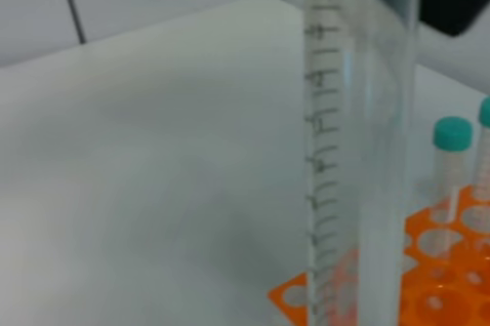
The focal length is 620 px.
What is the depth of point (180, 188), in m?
0.488
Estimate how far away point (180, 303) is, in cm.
39.4
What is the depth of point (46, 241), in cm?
44.1
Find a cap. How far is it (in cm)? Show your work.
Pixel: (452, 135)
Edges: (434, 134), (472, 134)
Size in pixels = 472 - 434 = 38 px
Physical size ≈ 2.0 cm
Depth = focal length × physical size / size in pixels = 620 × 2.0 / 38 = 32.6 cm
